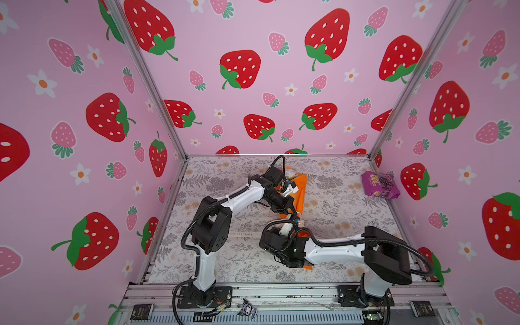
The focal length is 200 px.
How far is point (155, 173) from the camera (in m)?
0.973
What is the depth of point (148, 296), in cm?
76.9
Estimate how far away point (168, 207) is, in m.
1.064
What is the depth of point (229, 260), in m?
0.845
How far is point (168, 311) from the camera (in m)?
0.724
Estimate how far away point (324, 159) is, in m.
1.227
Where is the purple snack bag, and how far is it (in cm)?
(379, 185), 102.1 cm
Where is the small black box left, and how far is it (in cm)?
(140, 311), 70.6 cm
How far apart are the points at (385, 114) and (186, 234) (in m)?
1.110
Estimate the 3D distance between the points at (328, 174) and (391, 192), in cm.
32.6
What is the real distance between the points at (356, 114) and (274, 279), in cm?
91.2
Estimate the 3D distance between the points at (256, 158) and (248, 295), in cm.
73.5
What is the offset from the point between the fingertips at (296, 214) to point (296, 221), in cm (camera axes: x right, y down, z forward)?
-1.5, 0.2, -10.4
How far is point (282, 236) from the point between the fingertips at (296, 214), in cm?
14.4
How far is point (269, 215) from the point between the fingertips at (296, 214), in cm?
17.6
